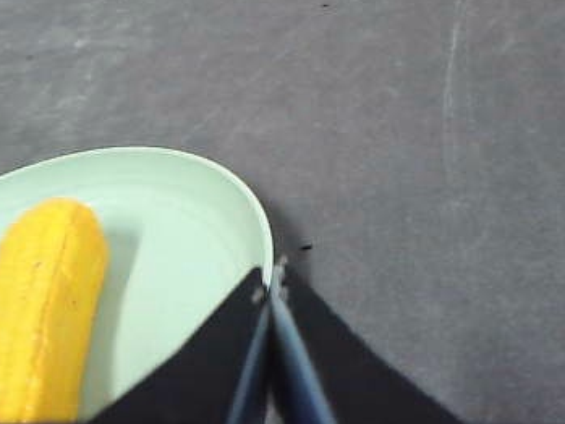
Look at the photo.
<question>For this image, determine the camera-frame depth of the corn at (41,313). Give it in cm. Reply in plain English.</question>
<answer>The corn at (41,313) has a depth from the camera of 26.2 centimeters.</answer>
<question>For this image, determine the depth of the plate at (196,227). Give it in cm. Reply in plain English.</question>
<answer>The plate at (196,227) has a depth from the camera of 33.0 centimeters.</answer>
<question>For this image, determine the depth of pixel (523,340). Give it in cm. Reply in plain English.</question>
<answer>Pixel (523,340) has a depth from the camera of 25.7 centimeters.</answer>
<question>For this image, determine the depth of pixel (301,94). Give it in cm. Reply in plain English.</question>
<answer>Pixel (301,94) has a depth from the camera of 41.4 centimeters.</answer>
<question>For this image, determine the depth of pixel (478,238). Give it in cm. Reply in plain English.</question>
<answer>Pixel (478,238) has a depth from the camera of 29.8 centimeters.</answer>
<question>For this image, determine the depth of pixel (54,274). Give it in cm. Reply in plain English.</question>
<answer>Pixel (54,274) has a depth from the camera of 27.7 centimeters.</answer>
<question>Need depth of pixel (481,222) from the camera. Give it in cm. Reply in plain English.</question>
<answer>From the viewpoint of this photo, pixel (481,222) is 30.5 centimeters away.</answer>
